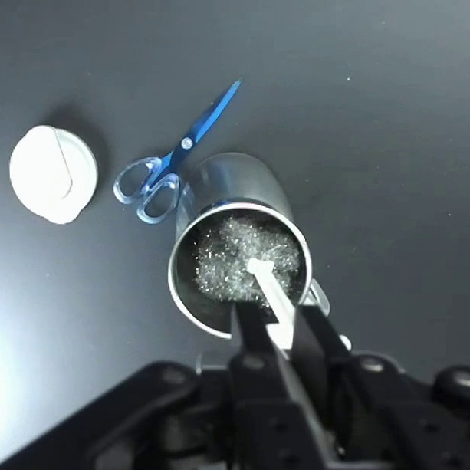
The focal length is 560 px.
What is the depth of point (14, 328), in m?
0.63
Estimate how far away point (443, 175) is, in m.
0.53
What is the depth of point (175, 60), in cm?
52.2
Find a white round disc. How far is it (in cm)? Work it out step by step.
Location: (55, 170)
Opposite edges: (15, 147), (91, 198)
Span in the image = sqrt((91 - 15)**2 + (198 - 147)**2) = 92 px
Actual span ~ 8.8 cm
Distance from the camera = focal length * actual span / span in the image = 560 * 8.8 / 92 = 53.6 cm
